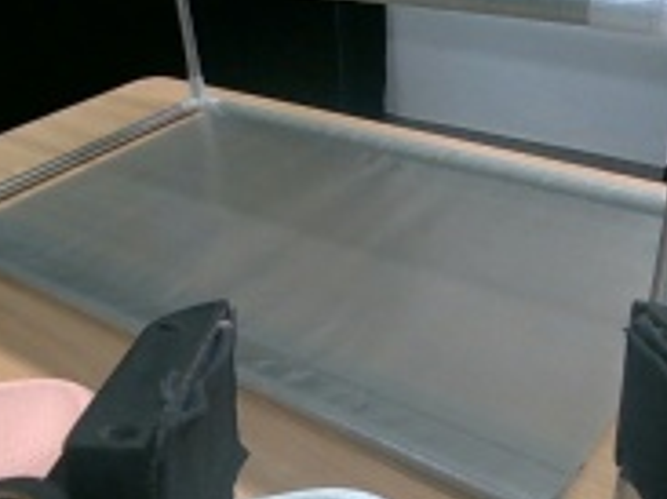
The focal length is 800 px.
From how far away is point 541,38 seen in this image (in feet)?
5.83

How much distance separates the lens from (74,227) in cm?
51.9

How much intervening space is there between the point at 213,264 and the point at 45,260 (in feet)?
0.35

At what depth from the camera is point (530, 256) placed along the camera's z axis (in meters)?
0.44

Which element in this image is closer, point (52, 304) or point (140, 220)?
point (52, 304)

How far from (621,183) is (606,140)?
1.38 m

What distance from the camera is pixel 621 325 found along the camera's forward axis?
379mm

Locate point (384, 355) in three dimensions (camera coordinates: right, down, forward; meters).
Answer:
(0.025, 0.051, 0.378)

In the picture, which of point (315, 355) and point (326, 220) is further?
point (326, 220)

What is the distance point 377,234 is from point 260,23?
51.58 inches

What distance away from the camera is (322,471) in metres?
0.32

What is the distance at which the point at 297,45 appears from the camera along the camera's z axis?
5.878 feet

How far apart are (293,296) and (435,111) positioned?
166.5 centimetres

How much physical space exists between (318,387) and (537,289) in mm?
132

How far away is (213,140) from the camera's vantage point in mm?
625

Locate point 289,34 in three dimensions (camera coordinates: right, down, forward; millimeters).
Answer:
(-93, -462, 1764)

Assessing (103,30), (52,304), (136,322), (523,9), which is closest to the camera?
(523,9)

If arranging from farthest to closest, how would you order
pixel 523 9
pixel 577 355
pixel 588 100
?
pixel 588 100
pixel 577 355
pixel 523 9

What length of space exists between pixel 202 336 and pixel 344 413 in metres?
0.25

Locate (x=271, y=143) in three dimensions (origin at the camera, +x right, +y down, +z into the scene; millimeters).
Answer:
(-46, -78, 605)

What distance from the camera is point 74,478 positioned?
0.07m

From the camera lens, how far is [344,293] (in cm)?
42.8

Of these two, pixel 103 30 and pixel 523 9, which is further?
pixel 103 30
